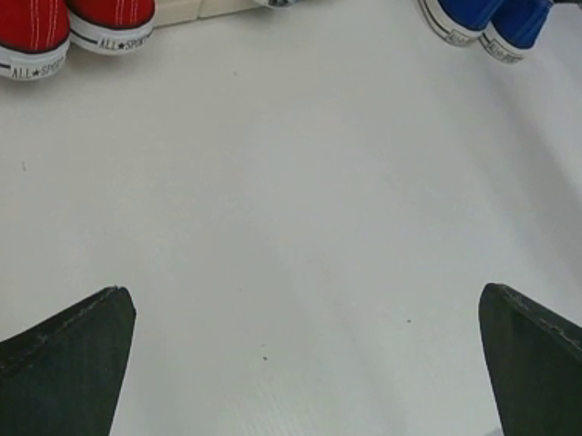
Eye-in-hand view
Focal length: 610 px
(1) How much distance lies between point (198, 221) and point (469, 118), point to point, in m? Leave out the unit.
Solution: 0.319
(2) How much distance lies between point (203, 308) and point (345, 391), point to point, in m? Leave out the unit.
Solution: 0.111
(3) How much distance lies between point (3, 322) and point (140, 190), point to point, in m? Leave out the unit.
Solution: 0.123
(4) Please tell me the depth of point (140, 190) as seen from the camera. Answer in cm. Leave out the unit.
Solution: 41.9
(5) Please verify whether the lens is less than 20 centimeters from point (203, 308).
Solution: No
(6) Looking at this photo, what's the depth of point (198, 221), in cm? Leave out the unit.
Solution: 42.5
